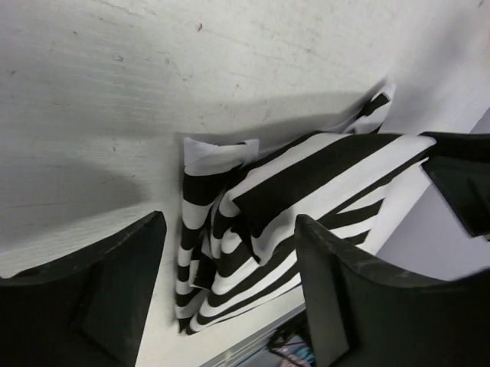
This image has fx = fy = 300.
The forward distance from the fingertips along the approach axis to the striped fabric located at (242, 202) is 1.0 centimetres.
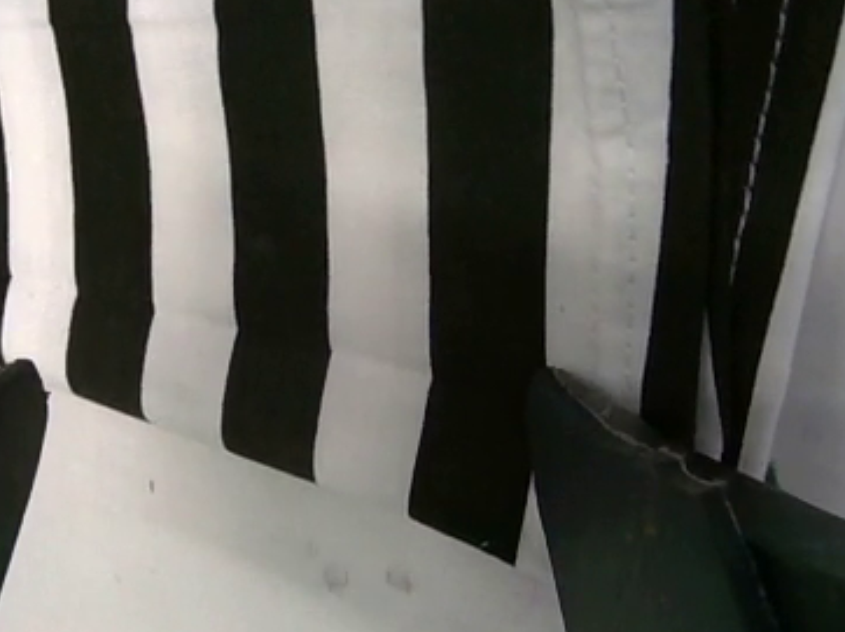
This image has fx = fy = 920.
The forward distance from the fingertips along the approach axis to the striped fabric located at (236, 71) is 5.0 centimetres.
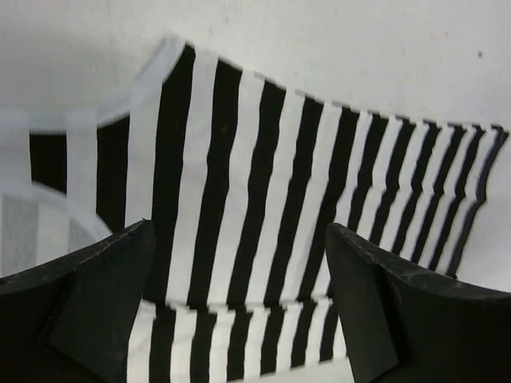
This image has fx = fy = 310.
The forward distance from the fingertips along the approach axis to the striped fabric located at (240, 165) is 9.8 centimetres.
